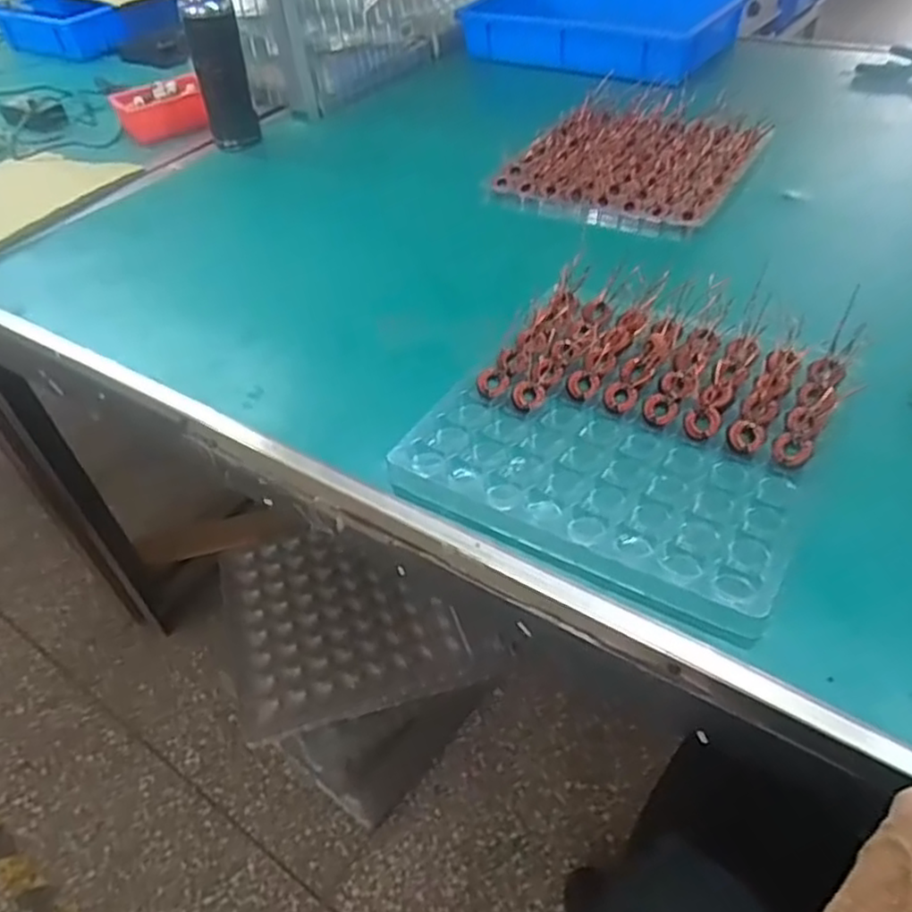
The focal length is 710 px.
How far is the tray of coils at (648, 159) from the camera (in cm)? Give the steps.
Edges: (492, 188), (770, 129)
Actual size ≈ 35.3 cm
Size in the image = √((770 − 492)² + (188 − 129)²) = 284 px
Depth = focal length × actual size / size in the image = 710 × 35.3 / 284 = 88.2 cm
